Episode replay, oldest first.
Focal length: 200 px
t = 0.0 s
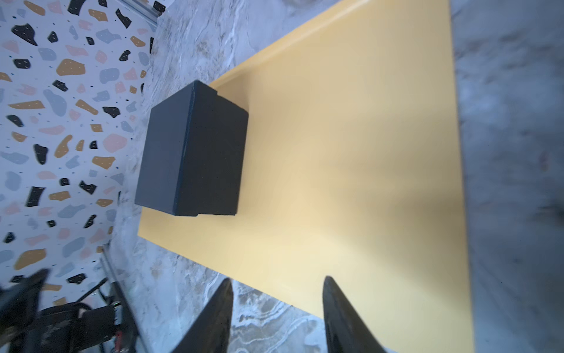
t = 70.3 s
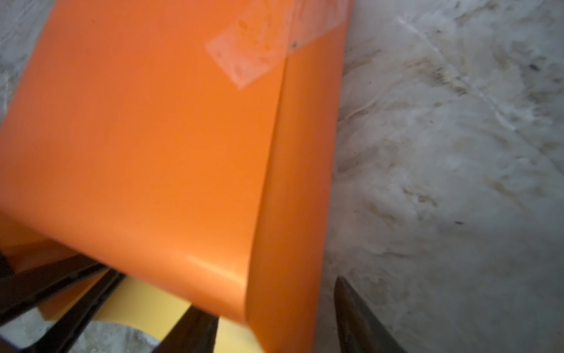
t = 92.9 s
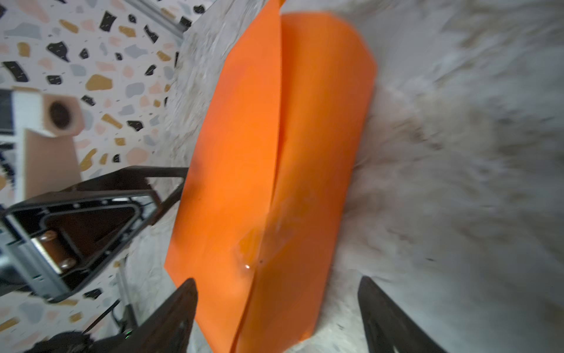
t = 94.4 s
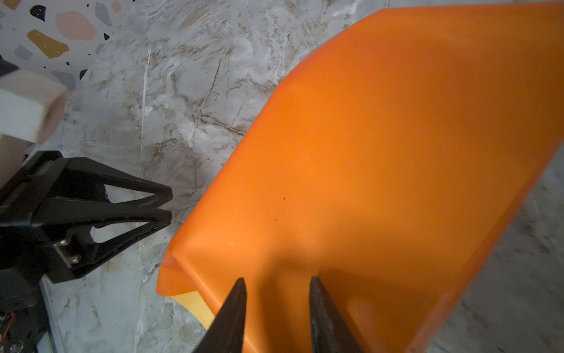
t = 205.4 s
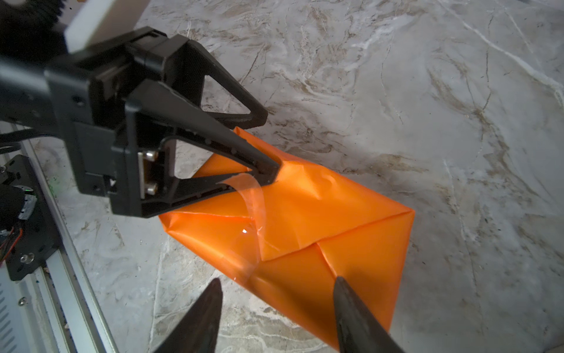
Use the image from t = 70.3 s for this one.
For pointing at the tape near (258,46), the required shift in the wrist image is up.
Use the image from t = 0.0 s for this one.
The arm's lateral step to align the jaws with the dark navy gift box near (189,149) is 0.090 meters to the left.
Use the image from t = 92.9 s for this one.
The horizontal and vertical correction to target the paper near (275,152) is 0.002 meters to the left and 0.049 meters up.
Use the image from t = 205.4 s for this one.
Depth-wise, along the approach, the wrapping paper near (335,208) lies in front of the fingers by 0.032 meters.
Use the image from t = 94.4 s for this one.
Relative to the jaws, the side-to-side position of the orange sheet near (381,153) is 0.049 meters to the right.
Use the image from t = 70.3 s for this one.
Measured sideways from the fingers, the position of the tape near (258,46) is 0.006 meters to the left.
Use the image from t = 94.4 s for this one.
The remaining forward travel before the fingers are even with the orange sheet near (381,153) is 0.028 meters.
